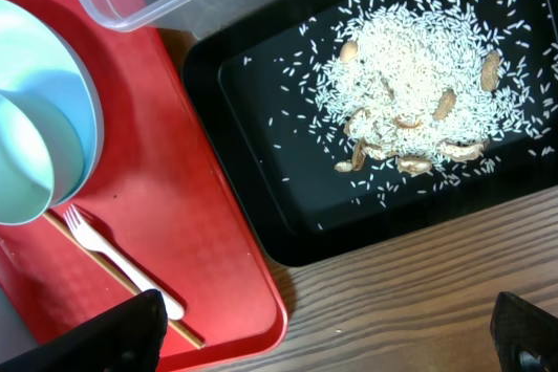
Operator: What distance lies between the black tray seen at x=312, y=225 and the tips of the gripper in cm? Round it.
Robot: about 21 centimeters
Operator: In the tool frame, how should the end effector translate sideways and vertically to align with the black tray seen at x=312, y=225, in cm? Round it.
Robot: 2 centimeters to the left / 9 centimeters down
